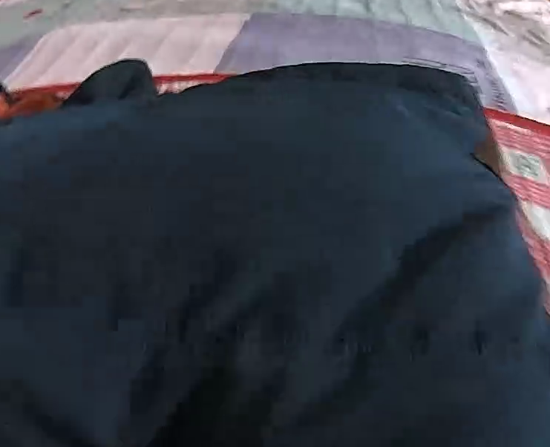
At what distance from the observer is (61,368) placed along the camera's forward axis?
0.423 ft

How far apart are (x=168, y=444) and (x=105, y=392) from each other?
0.026m

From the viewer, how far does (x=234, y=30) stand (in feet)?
1.842

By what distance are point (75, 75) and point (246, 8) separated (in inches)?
10.63

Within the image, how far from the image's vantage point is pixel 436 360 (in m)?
0.125

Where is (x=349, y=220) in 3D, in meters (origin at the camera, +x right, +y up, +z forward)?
(0.025, 0.001, 0.154)

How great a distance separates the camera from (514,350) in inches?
4.99

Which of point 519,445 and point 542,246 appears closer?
point 519,445

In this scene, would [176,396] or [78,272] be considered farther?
[78,272]

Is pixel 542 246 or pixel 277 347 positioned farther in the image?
pixel 542 246

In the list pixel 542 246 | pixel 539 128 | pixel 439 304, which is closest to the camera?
pixel 439 304

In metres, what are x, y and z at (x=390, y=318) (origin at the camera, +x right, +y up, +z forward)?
(0.036, -0.029, 0.136)

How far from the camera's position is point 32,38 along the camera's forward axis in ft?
2.161

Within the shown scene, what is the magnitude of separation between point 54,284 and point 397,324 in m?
0.116

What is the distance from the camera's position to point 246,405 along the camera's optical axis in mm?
122

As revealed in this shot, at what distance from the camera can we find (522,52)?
1.927 feet

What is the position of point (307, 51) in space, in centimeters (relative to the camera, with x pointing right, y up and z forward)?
(3.1, 20.1, 50.2)

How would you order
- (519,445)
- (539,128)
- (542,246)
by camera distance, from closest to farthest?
(519,445), (542,246), (539,128)

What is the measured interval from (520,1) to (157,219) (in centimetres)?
107.3

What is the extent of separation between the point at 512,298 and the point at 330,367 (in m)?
0.069

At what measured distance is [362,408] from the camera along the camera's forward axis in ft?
0.387

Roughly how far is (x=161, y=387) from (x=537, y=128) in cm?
44.1

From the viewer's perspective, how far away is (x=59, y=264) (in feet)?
0.487
